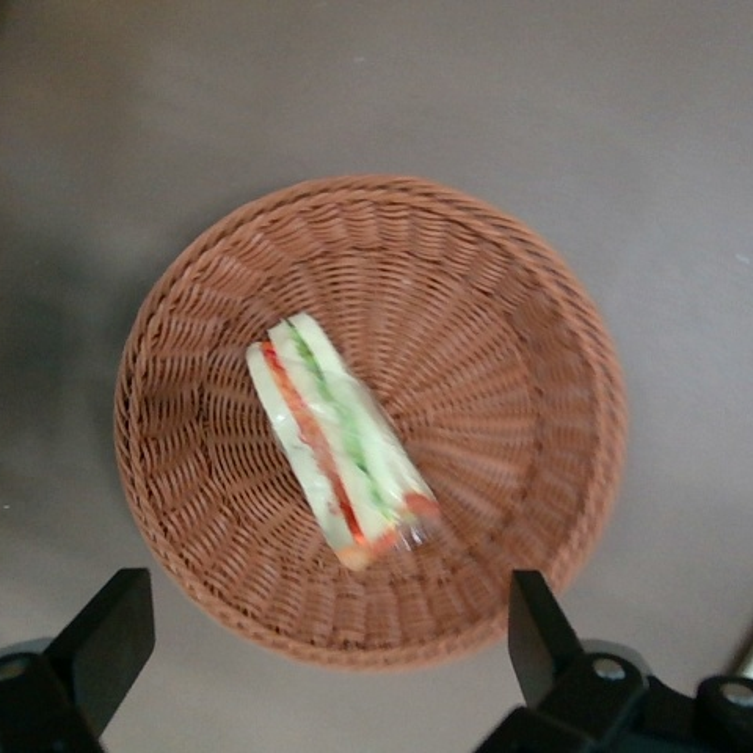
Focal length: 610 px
gripper has to go right for the basket at (451, 309)?
yes
how far do I still have to push forward to be even with the basket at (451, 309)
22cm
On the wrist camera, does the arm need to shift up or down to be pointed dead at the basket at (451, 309)?
up
